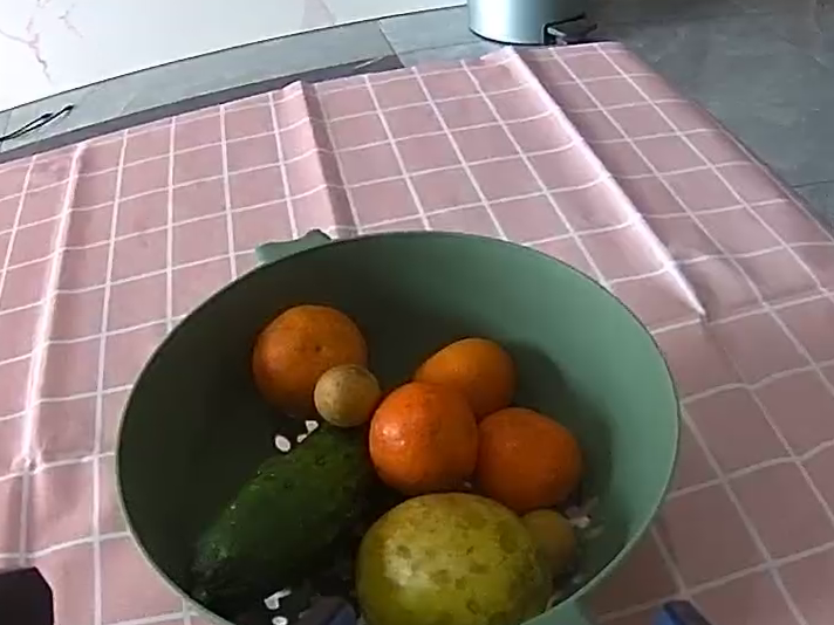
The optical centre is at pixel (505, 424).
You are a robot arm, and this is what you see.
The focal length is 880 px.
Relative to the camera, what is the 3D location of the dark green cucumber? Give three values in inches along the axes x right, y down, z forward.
(-2.8, 1.2, 11.7)
